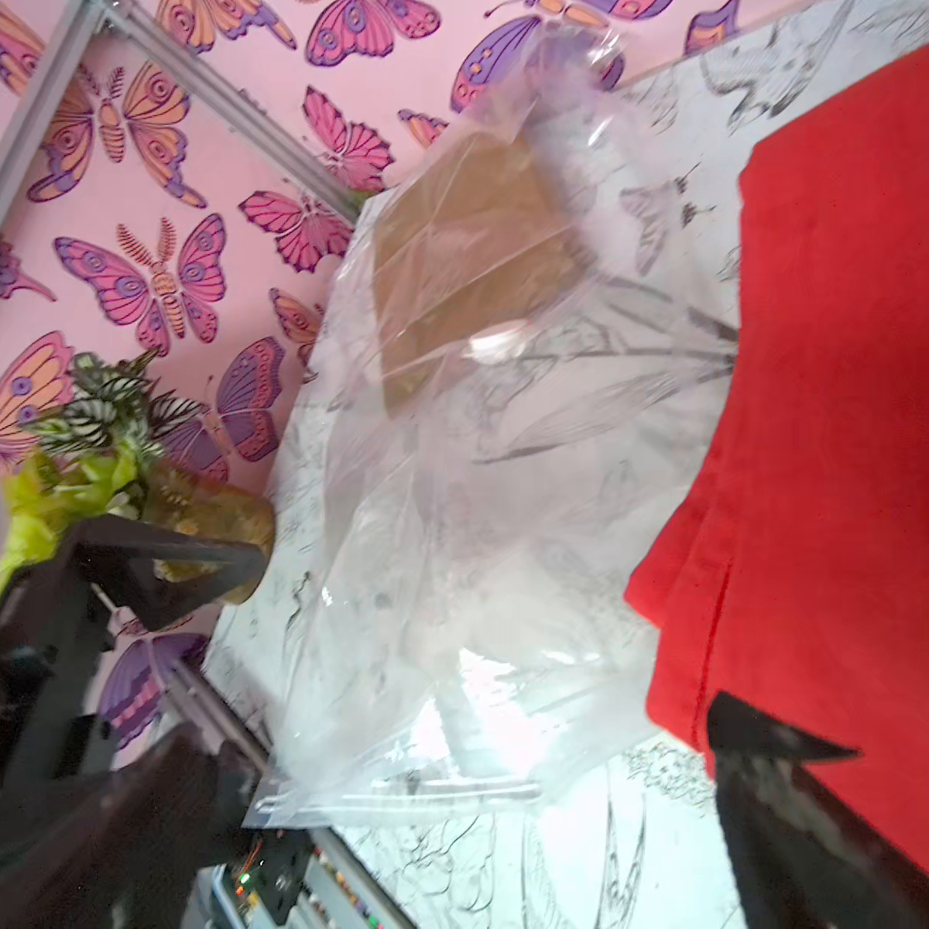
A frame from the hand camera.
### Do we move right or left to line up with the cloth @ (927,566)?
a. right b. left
a.

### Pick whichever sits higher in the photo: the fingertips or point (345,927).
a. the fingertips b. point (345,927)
a.

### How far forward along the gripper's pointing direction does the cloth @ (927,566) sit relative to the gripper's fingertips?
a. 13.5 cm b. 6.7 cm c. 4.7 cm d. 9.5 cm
b.

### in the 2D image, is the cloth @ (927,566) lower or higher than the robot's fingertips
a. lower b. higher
b.

